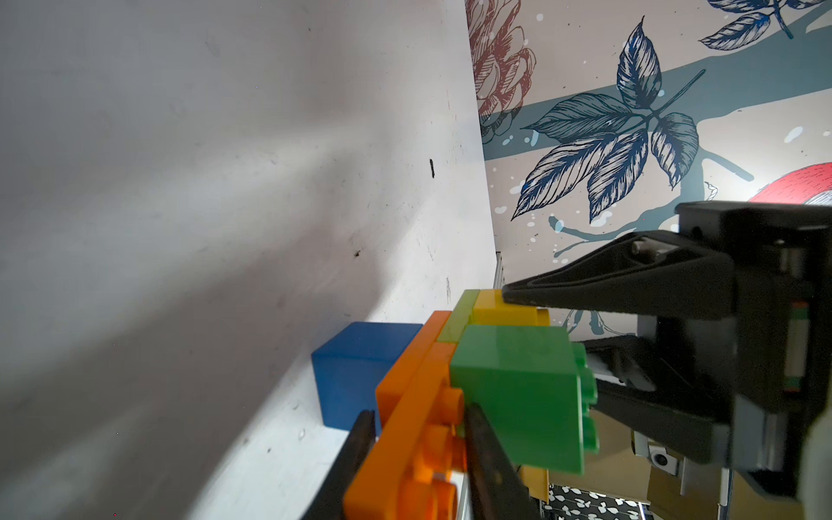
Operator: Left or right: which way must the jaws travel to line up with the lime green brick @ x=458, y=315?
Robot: Right
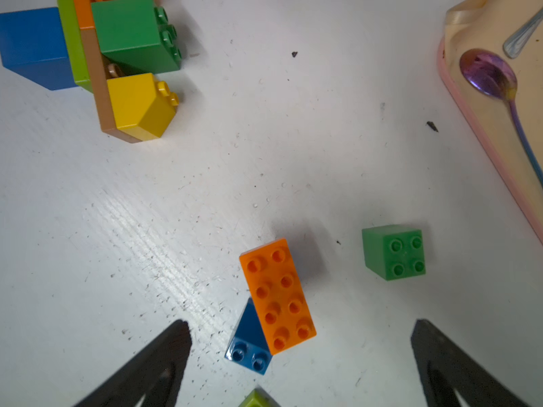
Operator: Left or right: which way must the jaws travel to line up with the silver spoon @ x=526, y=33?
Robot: Right
